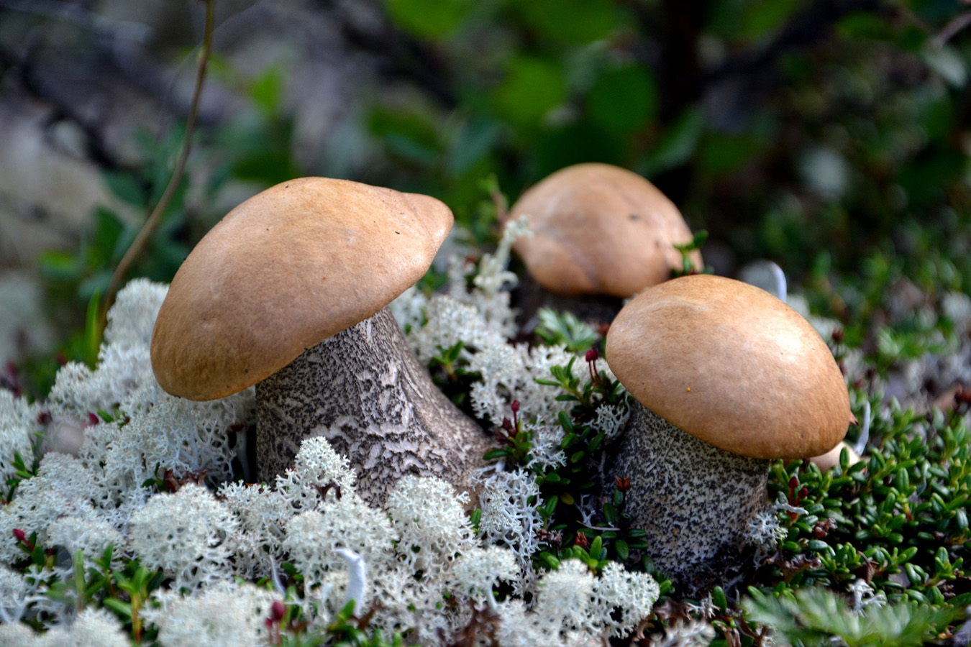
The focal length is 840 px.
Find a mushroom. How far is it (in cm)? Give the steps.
Location: (318, 329)
Endpoints: (227, 216), (460, 489)
Span in pixels = sqrt((460 - 227)^2 + (489 - 216)^2) = 359 px
True span ≈ 10.4 cm
Distance from the camera = focal length * true span / span in pixels = 840 * 10.4 / 359 = 24.3 cm
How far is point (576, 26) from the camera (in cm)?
47.9
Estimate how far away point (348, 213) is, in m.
0.243
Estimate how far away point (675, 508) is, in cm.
26.4
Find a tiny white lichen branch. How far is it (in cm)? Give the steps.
Location: (501, 259)
Endpoints: (485, 292), (524, 214)
Span in pixels = sqrt((524 - 485)^2 + (292 - 214)^2) = 87 px
True span ≈ 3.5 cm
Distance from the camera = focal length * true span / span in pixels = 840 * 3.5 / 87 = 33.8 cm
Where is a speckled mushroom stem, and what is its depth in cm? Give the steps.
Location: (367, 413)
Endpoints: (257, 385), (488, 443)
Span in pixels = sqrt((488 - 257)^2 + (443 - 385)^2) = 238 px
True span ≈ 7.6 cm
Distance from the camera = focal length * true span / span in pixels = 840 * 7.6 / 238 = 26.8 cm
